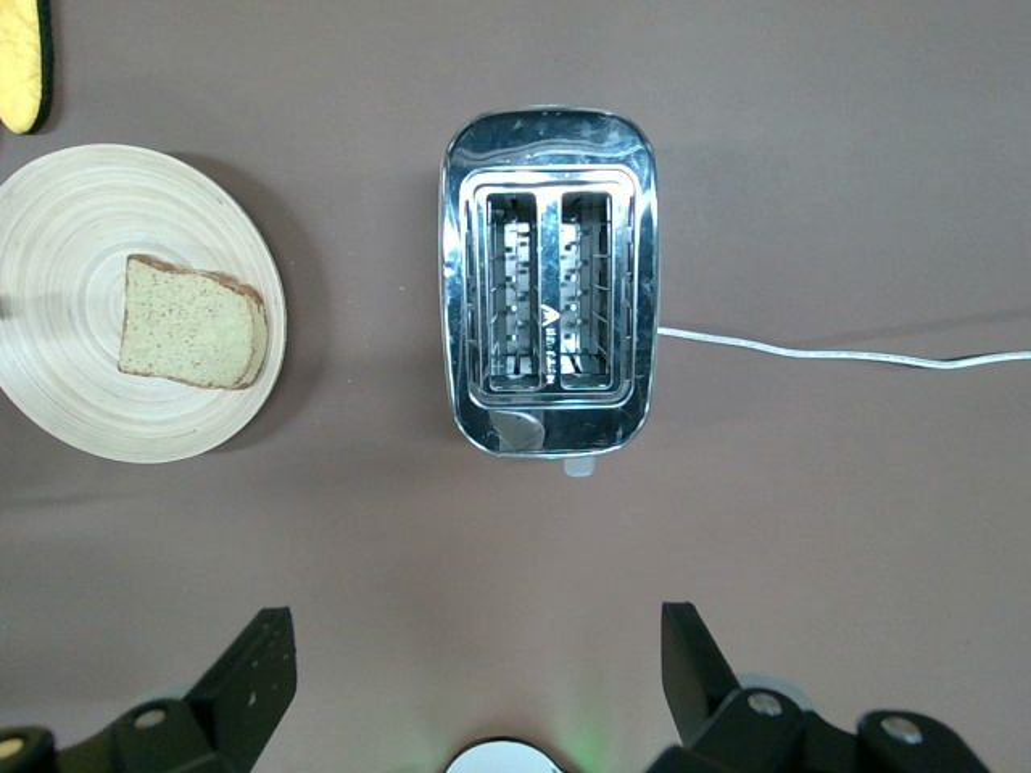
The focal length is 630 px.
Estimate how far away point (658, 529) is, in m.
0.673
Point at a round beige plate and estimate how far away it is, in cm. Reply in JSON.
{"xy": [91, 205], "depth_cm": 58.4}
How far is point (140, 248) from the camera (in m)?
0.605
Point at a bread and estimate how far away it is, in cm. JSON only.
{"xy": [195, 329], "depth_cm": 59.6}
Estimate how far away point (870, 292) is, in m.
0.621
